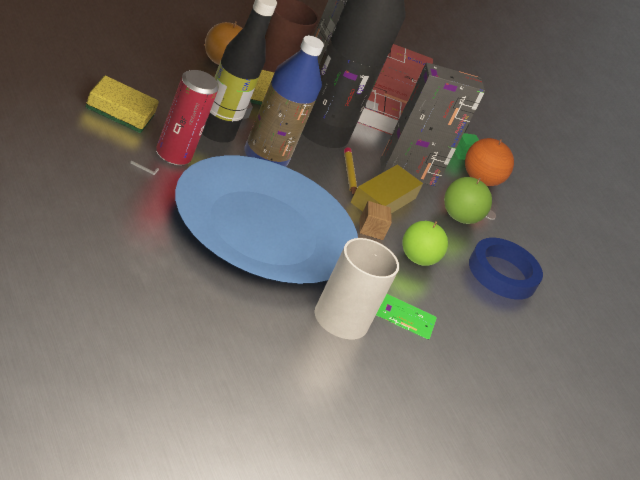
[request] What's the camera's distance to the card at (x=407, y=316)? Answer in feet. Reply in plain English.
[reply] Somewhere near 6.7 ft.
[request] Find the real distance, not the image one, between the card at (x=407, y=316) and the spot at pixel (x=14, y=377). Answer in feet. Reply in plain English.
[reply] About 1.9 ft, straight-line.
[request] From where the camera stands, is the box at (x=433, y=122) or the spot at pixel (x=14, y=377) closer? Reply in plain English.
[reply] The spot at pixel (x=14, y=377) is nearer the lens.
[request] Roughly how far is the bottle at (x=287, y=105) from the box at (x=433, y=122) in the actual scene? Answer in feet. Reply in plain English.
[reply] Best guess: 0.8 ft.
